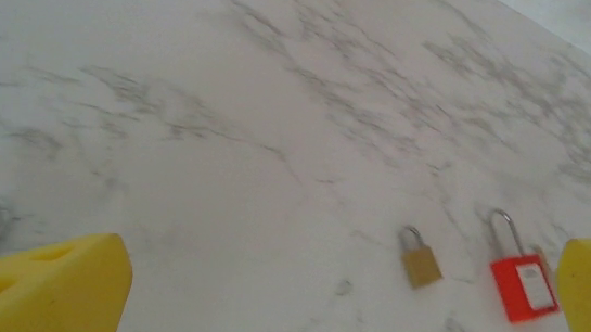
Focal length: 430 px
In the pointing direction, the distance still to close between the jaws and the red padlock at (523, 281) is 6 inches.
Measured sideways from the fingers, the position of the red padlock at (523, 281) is 5 inches right.
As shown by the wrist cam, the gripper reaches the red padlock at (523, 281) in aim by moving down.
